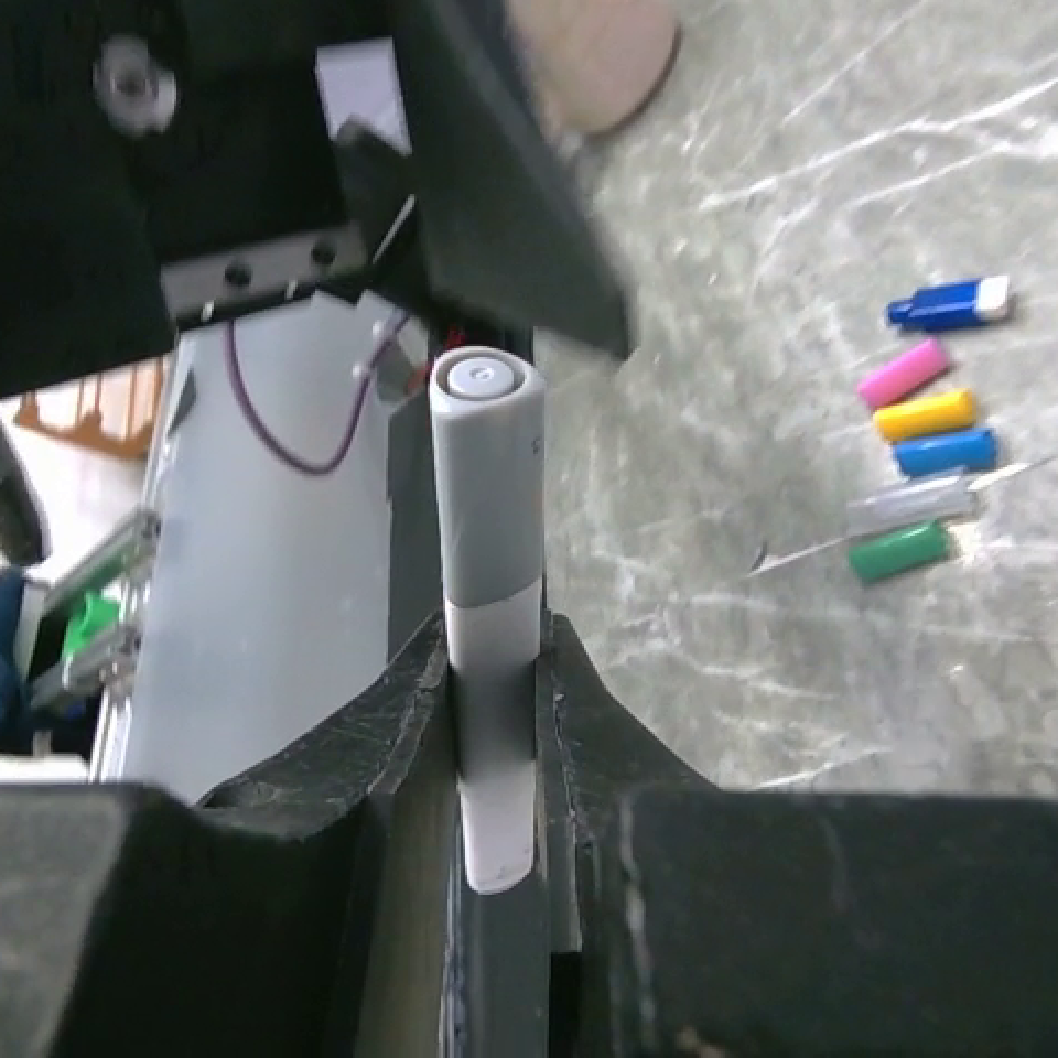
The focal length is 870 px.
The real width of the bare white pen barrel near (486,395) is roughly 1 cm.
